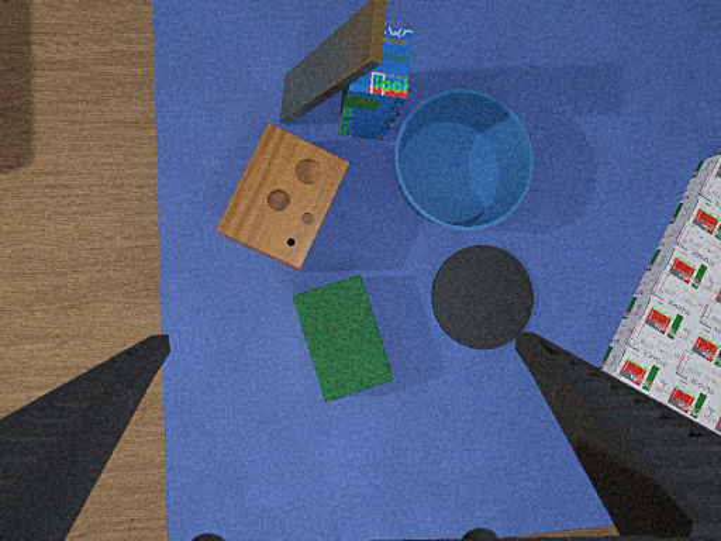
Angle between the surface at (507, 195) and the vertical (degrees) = 12
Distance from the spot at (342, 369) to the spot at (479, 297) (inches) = 5.5
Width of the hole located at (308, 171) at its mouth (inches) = 0.8
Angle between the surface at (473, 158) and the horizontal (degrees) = 0
